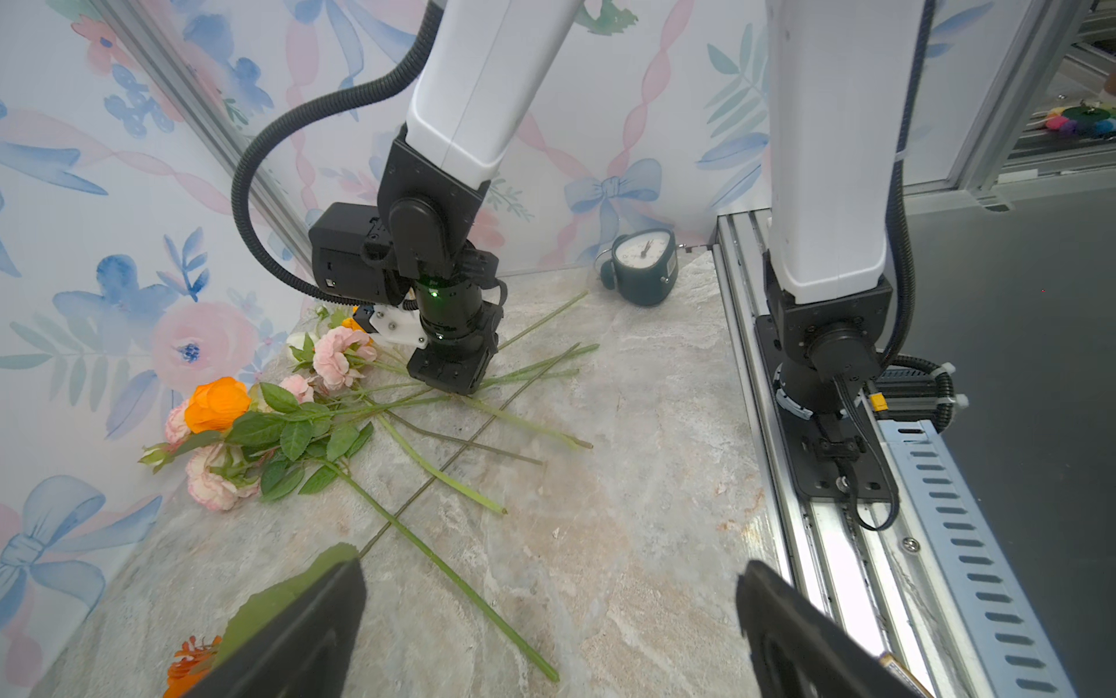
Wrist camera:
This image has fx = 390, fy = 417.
200 millimeters wide hole, the teal clock pass or not
yes
What is the distance between the green stem @ column 540, row 662 and the teal clock @ column 637, row 265, measured point to point? No need to be exact.
In the real scene, the green stem @ column 540, row 662 and the teal clock @ column 637, row 265 are separated by 387 millimeters, point to point.
